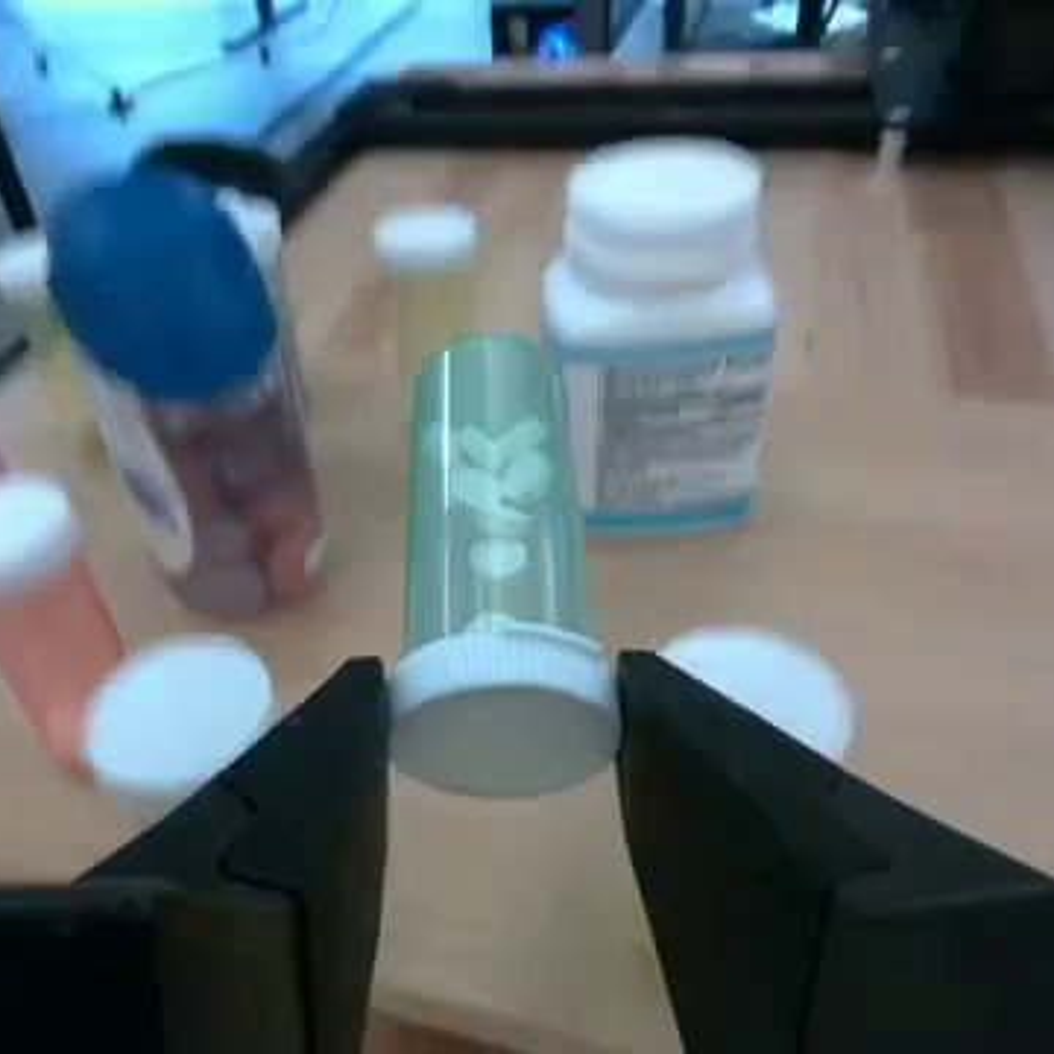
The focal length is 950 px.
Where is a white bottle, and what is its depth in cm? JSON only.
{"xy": [654, 282], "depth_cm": 19.0}
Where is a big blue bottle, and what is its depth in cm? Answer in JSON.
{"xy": [159, 294], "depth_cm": 17.8}
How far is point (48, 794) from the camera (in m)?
0.197
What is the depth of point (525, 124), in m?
0.561
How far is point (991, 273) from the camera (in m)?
0.401
